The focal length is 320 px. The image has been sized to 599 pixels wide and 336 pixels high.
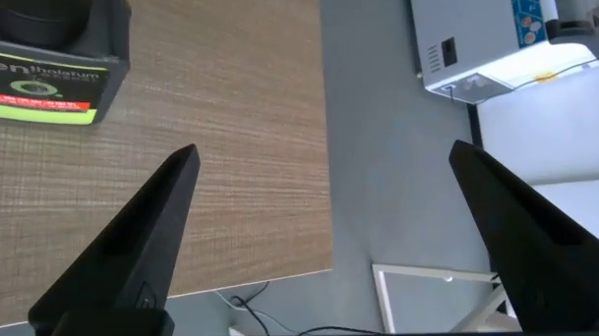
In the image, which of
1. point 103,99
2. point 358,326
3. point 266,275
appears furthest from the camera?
point 358,326

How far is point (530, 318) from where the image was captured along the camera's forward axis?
0.079 meters

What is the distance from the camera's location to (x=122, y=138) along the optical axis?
0.673ft

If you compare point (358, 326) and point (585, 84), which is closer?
point (358, 326)

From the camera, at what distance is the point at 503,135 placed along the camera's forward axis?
184.4 cm

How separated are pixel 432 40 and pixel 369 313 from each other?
1.325 meters

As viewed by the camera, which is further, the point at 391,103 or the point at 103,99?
the point at 391,103

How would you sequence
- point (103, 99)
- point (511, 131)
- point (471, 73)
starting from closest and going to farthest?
1. point (103, 99)
2. point (471, 73)
3. point (511, 131)

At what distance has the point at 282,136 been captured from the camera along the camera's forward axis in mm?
291

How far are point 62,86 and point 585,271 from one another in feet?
0.593

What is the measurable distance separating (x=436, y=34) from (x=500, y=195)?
1747 millimetres

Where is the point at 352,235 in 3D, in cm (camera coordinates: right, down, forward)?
(21.3, 27.2, 128.6)

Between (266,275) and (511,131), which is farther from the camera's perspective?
(511,131)

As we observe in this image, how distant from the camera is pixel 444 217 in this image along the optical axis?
1734 mm

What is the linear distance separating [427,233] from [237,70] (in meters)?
1.573

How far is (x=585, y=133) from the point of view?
1.586 metres

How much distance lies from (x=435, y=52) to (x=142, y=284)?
1.776 meters

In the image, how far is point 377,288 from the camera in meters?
1.319

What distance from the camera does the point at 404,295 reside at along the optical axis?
57.41 inches

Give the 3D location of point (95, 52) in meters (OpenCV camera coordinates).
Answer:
(-0.073, -0.041, 0.112)

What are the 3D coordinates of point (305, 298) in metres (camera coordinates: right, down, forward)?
(0.019, 0.449, 1.092)

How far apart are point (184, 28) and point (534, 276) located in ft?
0.851

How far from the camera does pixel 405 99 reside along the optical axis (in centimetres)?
167.0
